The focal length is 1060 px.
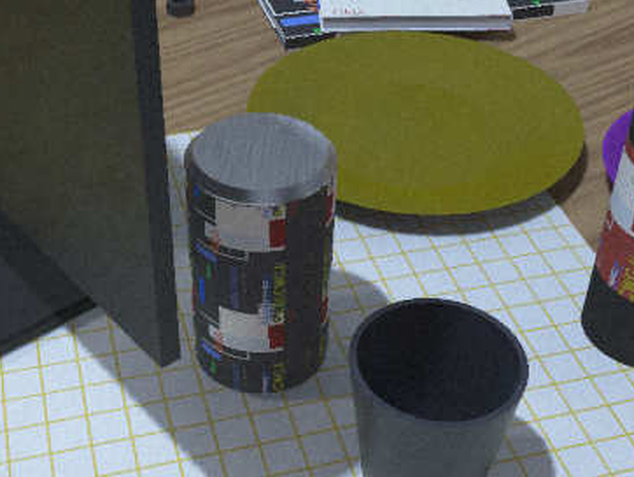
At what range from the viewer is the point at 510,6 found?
80.3cm

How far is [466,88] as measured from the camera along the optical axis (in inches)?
28.16

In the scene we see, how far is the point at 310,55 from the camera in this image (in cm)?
72.1

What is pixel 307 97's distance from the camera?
69.5cm

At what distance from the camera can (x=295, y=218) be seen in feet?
1.432
